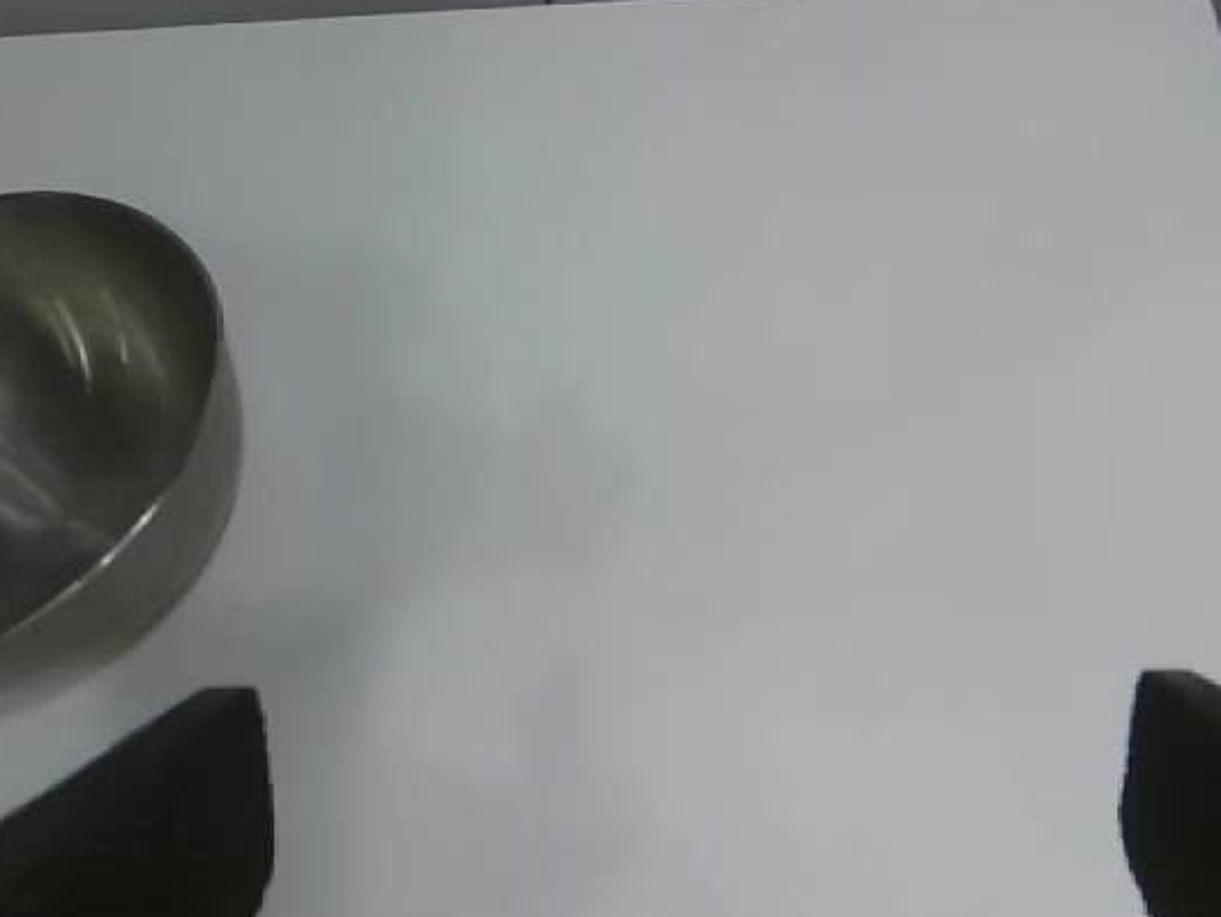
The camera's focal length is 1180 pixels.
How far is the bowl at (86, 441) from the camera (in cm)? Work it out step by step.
Real size ≈ 17.8 cm
Edge pixels: (86, 196), (86, 662)
Size in the image = 662 − 196 = 466 px
Distance = focal length × real size ÷ size in the image = 1180 × 17.8 ÷ 466 = 45.1 cm
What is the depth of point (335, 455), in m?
0.480
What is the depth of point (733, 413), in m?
0.483
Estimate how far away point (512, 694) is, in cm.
42.0
